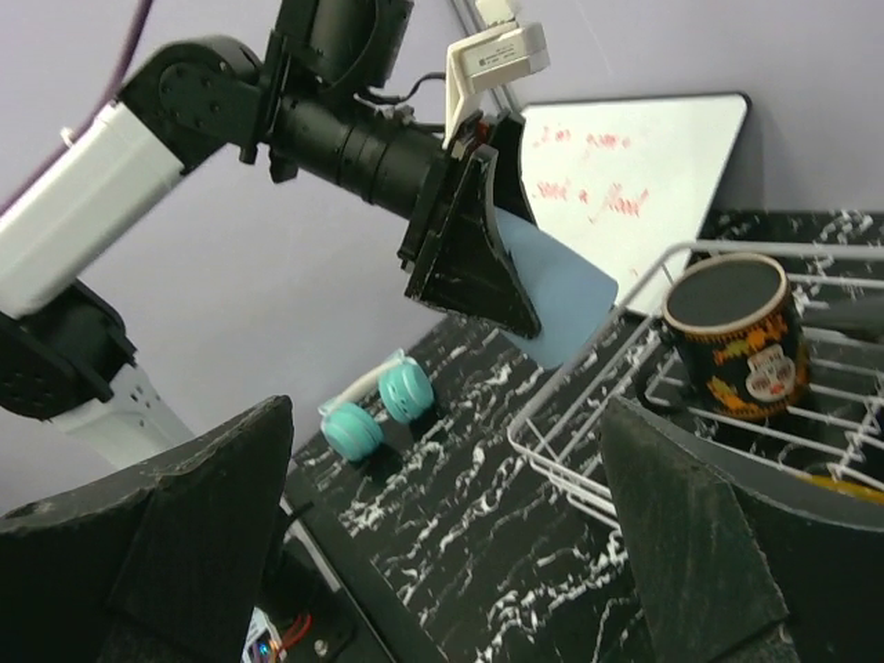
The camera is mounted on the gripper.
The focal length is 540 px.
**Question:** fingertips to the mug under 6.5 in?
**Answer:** No.

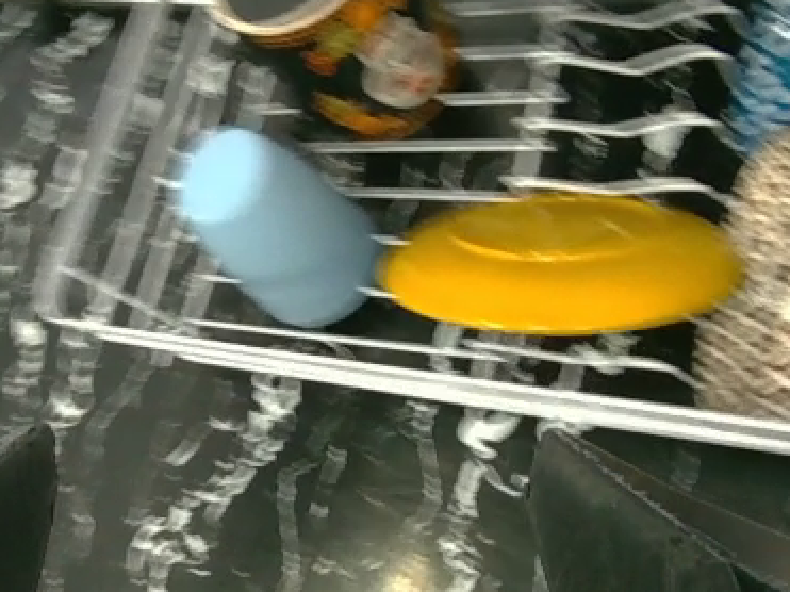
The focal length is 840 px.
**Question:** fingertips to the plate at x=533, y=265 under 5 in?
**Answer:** No.

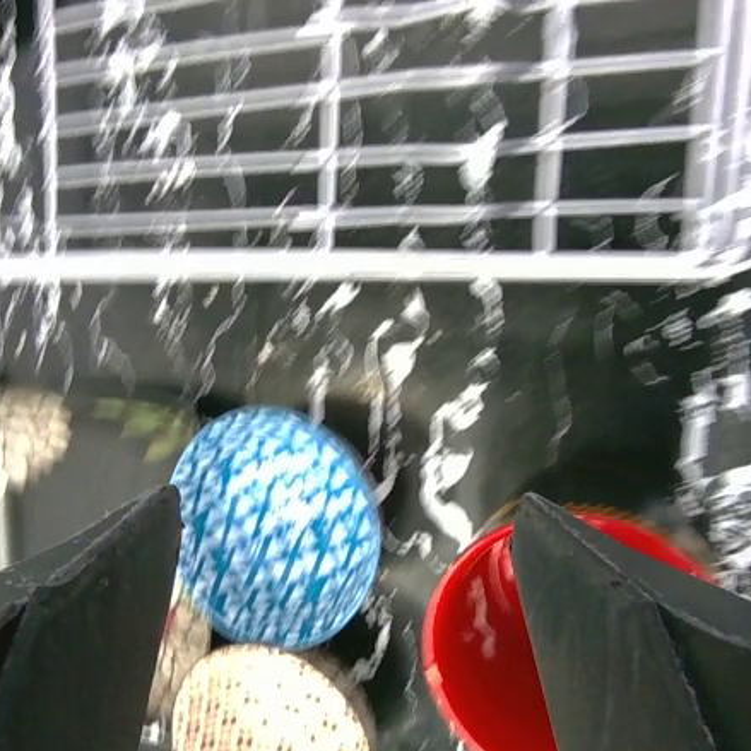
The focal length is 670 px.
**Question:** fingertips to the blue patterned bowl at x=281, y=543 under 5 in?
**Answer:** No.

